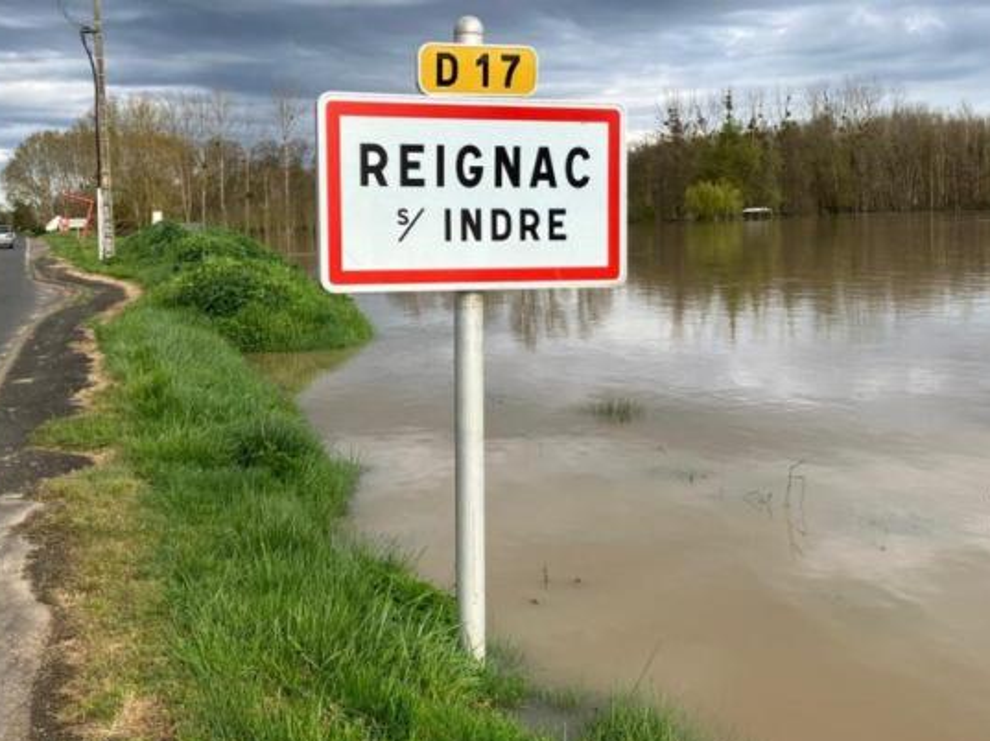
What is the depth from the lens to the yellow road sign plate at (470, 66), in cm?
357.2
